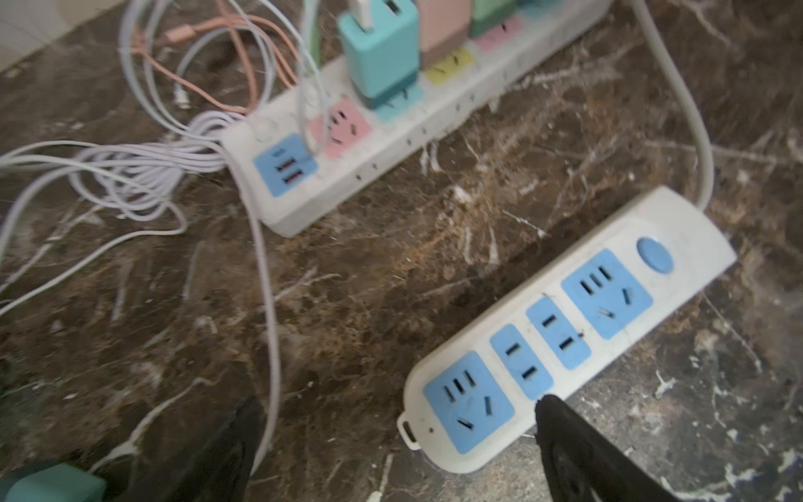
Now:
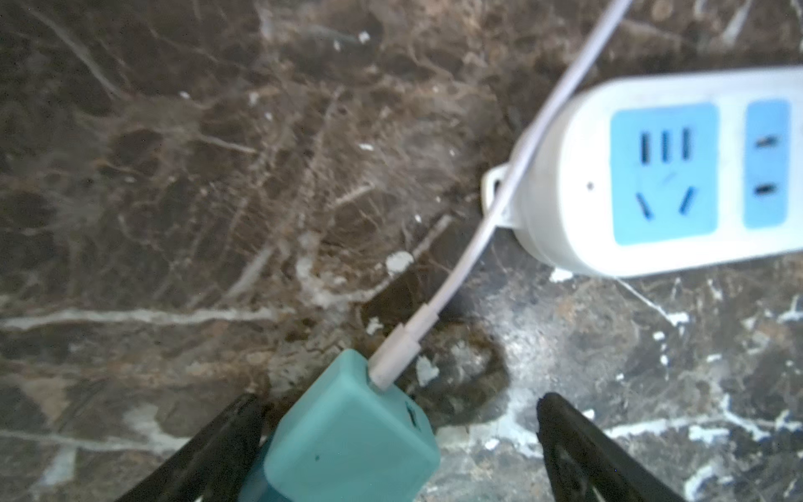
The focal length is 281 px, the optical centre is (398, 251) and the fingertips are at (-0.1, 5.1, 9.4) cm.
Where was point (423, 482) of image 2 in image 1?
out of view
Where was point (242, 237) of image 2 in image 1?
out of view
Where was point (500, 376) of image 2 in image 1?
out of view
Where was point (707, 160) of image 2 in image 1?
[486, 378]
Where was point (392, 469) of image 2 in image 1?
out of view
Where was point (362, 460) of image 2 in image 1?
out of view
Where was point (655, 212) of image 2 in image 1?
[474, 423]
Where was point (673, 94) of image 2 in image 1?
[448, 360]
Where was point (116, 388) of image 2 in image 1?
out of view
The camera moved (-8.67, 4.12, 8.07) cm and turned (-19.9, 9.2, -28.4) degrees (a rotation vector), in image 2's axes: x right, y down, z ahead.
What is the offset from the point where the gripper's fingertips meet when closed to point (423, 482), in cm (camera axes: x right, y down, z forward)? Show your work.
In image 1: out of view, so can't triangulate
Depth by eye ≈ 8.1 cm
Right of the camera ≈ 0.7 cm
Down from the camera ≈ 6.2 cm
Offset = (right, down, depth) − fingertips = (0.7, 6.2, 8.1) − (-0.1, 5.1, 9.4) = (0.8, 1.1, -1.3) cm
If I closed now, would that point be between the fingertips? yes
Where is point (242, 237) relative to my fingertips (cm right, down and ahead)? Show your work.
In image 1: out of view, so can't triangulate
Depth by eye ≈ 9.2 cm
Right of the camera = (x − centre x) × depth ÷ focal length = (242 − 398) × 9.2 ÷ 281 = -5.1 cm
Down from the camera = (y − centre y) × depth ÷ focal length = (237 − 251) × 9.2 ÷ 281 = -0.5 cm
Offset = (right, down, depth) − fingertips = (-5.1, -0.5, 9.2) − (-0.1, 5.1, 9.4) = (-5.0, -5.6, -0.2) cm
If I closed now, would that point be between the fingertips? no
